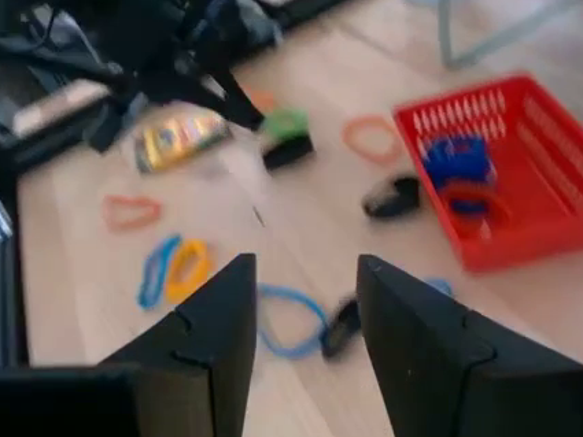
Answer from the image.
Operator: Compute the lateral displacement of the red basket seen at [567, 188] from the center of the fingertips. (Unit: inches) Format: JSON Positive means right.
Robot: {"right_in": 8.2}
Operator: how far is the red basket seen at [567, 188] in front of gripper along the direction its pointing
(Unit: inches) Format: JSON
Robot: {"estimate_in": 8.3}
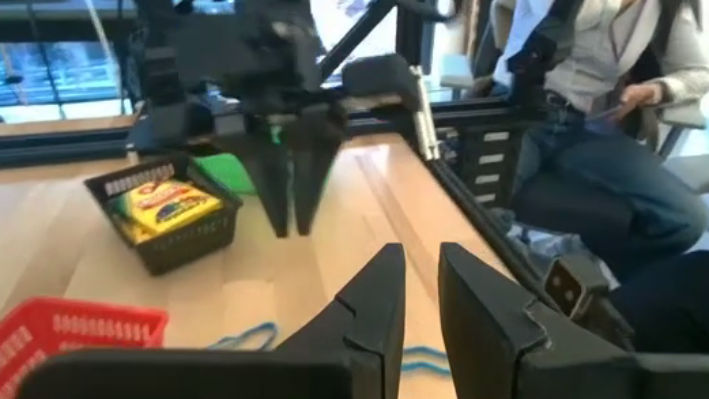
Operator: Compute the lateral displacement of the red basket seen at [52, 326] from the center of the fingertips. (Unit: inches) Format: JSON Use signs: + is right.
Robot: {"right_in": -10.1}
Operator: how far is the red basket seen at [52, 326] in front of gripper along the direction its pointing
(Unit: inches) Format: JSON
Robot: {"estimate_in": 6.9}
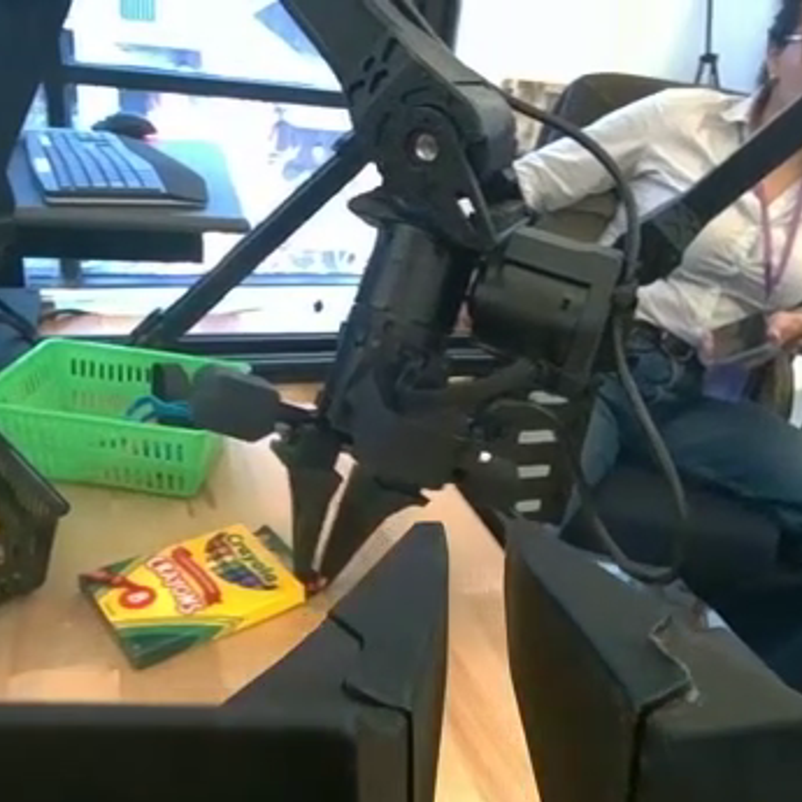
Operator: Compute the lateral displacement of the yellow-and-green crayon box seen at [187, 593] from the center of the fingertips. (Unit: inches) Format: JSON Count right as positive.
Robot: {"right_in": -4.9}
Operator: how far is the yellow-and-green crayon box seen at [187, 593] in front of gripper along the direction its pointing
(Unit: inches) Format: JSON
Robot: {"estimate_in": 9.5}
